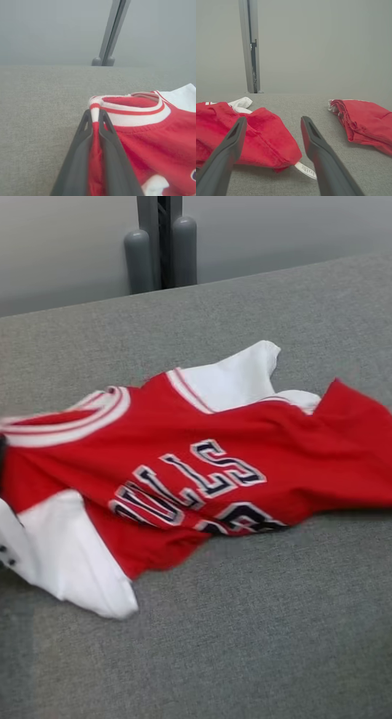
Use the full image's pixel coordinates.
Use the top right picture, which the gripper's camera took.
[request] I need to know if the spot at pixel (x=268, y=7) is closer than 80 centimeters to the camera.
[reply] yep
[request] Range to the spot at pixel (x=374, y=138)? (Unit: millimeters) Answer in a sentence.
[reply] In this image, the depth of the spot at pixel (x=374, y=138) is roughly 263 millimeters.
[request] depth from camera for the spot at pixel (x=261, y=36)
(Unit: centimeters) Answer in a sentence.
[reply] From the viewpoint of this photo, the spot at pixel (x=261, y=36) is 65.5 centimeters away.
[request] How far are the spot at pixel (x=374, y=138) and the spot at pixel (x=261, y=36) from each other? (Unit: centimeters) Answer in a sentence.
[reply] The spot at pixel (x=261, y=36) lies at a distance from the spot at pixel (x=374, y=138) of about 61.8 centimeters.
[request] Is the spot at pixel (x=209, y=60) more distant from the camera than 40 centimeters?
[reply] yep
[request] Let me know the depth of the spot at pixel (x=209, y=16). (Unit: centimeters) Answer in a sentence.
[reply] The distance from the camera to the spot at pixel (x=209, y=16) is 56.5 centimeters.
